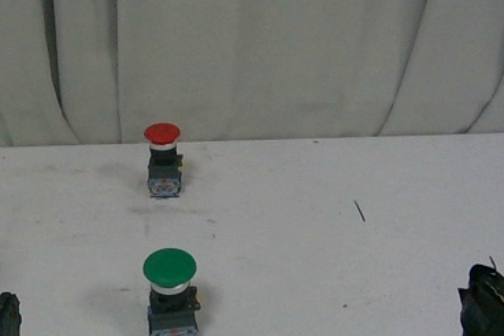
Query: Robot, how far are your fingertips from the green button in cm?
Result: 29.6 cm
